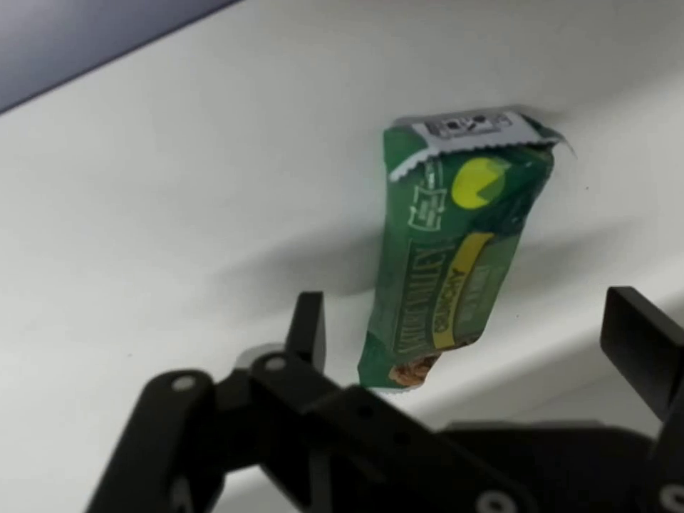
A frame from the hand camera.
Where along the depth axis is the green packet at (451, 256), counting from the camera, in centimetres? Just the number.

14.8

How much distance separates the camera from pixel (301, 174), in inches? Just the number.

5.8

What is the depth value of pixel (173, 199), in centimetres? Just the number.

14.5

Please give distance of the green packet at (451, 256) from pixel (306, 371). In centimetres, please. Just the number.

6.0

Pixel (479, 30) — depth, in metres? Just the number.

0.130

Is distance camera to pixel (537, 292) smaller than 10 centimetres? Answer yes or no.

no

